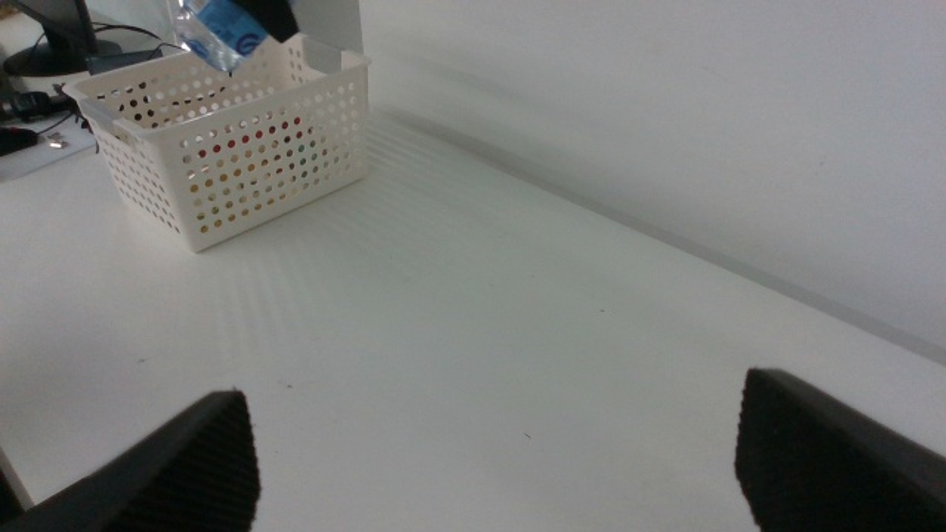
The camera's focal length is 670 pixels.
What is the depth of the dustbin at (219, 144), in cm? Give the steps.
Physical size ≈ 29.2 cm
Opposite edges: (110, 173), (367, 106)
Size in the image = √((367 − 110)² + (173 − 106)²) = 266 px
Depth = focal length × physical size ÷ size in the image = 670 × 29.2 ÷ 266 = 73.5 cm
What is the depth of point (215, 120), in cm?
64.8
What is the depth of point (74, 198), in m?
0.797
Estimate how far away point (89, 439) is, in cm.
50.9
